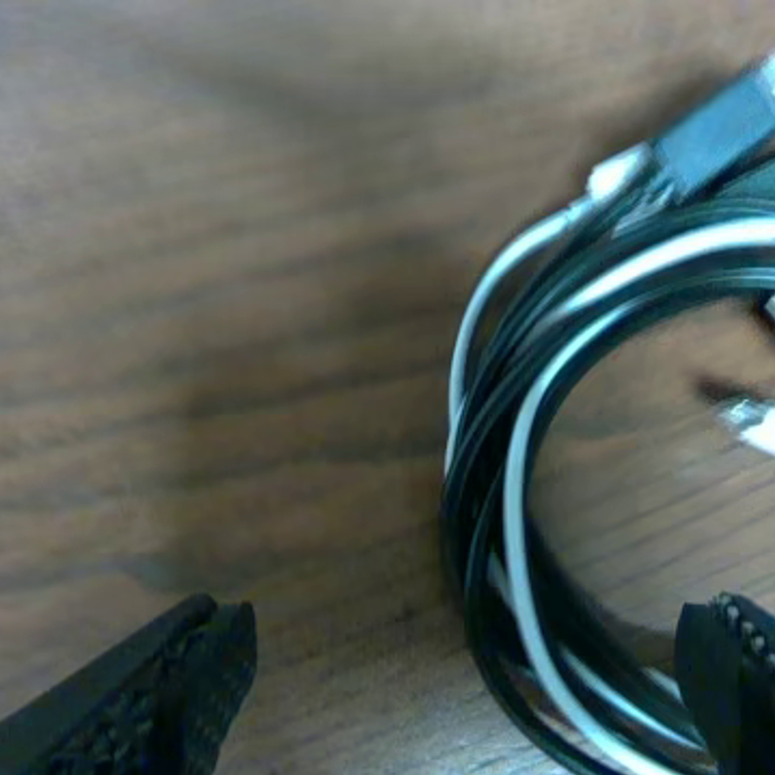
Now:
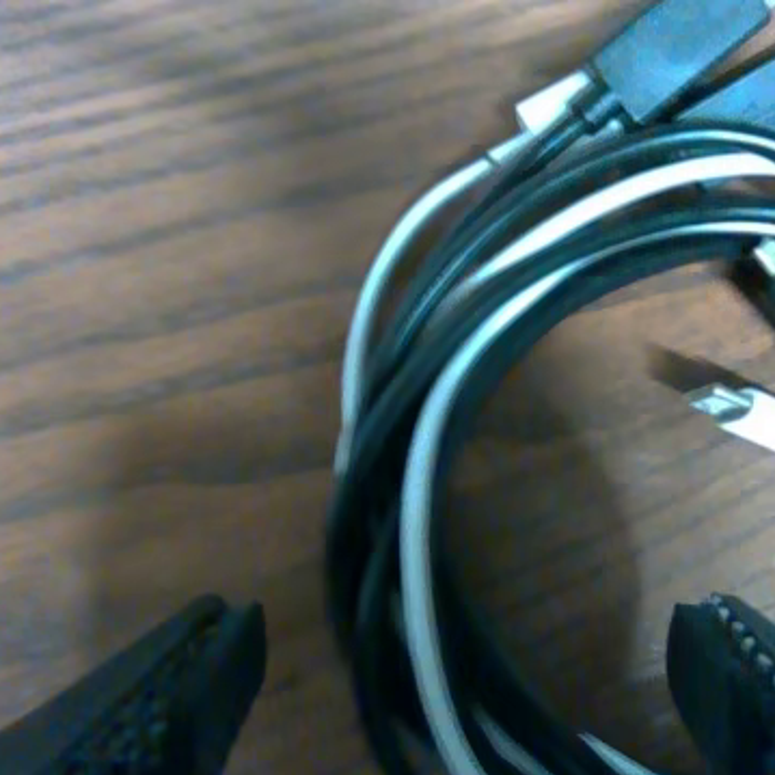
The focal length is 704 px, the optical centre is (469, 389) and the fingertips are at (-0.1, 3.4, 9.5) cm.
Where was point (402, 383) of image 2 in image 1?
[498, 396]
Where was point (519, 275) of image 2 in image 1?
[587, 314]
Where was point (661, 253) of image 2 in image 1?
[699, 296]
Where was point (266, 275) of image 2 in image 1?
[386, 300]
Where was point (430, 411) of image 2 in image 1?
[521, 420]
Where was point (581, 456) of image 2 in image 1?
[632, 450]
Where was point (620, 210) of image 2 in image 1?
[666, 266]
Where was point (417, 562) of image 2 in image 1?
[515, 535]
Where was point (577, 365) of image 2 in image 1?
[629, 379]
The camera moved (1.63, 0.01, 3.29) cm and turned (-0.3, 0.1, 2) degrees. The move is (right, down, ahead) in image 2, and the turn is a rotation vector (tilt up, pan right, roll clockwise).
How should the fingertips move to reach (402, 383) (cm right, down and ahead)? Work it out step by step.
Same point in image 1: (498, 396)
Lens distortion: small
Without the rotation = (498, 396) rotated by (0.3, -0.1, -2) degrees = (497, 391)
Shift in x = 497 - 402 = 95 px
Pixels from centre = 497 - 469 = 28 px
Depth = (focal length · move right - pixels from centre · move ahead) / shift = (704 · 1.63 - 28 · 3.29) / 95 = (1147.52 - 92.12) / 95 = 1055.4 / 95 = 11.1 cm
Right of the camera = (x - centre x) · depth / focal length = (402 - 469) · 11.1 / 704 = -1.1 cm
Down from the camera = (y - centre y) · depth / focal length = (383 - 389) · 11.1 / 704 = -0.1 cm
Offset = (right, down, depth) - fingertips = (-1.1, -0.1, 11.1) - (-0.1, 3.4, 9.5) = (-1.0, -3.5, 1.6) cm
Is that point where the fingertips would close? no
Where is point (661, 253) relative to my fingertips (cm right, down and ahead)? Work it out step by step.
Same point in image 1: (699, 296)
Lens distortion: small
Without the rotation = (699, 296) rotated by (0.3, -0.1, -2) degrees = (694, 284)
Shift in x = 694 - 661 = 33 px
Pixels from centre = 694 - 469 = 225 px
Depth = (focal length · move right - pixels from centre · move ahead) / shift = (704 · 1.63 - 225 · 3.29) / 33 = (1147.52 - 740.25) / 33 = 407.27 / 33 = 12.3 cm
Right of the camera = (x - centre x) · depth / focal length = (661 - 469) · 12.3 / 704 = 3.4 cm
Down from the camera = (y - centre y) · depth / focal length = (253 - 389) · 12.3 / 704 = -2.4 cm
Offset = (right, down, depth) - fingertips = (3.4, -2.4, 12.3) - (-0.1, 3.4, 9.5) = (3.5, -5.8, 2.8) cm
Is that point where the fingertips would close? no
